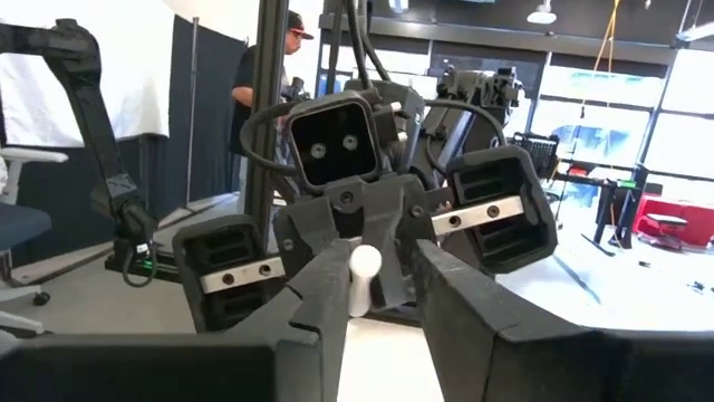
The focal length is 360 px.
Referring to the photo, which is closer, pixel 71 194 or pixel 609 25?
pixel 71 194

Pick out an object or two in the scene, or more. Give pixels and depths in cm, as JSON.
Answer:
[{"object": "white trinket", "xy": [365, 266], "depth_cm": 10.5}]

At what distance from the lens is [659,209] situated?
385.5 centimetres

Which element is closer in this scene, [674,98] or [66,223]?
[66,223]

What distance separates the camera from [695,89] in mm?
3886

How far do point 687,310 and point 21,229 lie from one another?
13.794 feet

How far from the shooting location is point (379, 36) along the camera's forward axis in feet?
15.102

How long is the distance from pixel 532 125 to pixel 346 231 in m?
4.565

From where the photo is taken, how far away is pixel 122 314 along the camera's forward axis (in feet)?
6.155

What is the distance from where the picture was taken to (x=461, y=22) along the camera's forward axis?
439.0 centimetres

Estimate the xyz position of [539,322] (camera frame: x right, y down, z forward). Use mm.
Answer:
(32, 21, 62)

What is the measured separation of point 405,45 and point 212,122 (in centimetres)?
256.8

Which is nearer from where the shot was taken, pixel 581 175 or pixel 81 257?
pixel 81 257

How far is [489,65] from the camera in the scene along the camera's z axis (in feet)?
14.321

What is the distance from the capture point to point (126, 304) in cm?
197.1

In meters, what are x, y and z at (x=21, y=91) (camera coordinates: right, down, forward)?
(-1.753, -0.560, 1.891)

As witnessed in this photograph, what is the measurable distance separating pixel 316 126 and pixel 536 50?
192.93 inches

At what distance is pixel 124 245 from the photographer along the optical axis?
0.638m
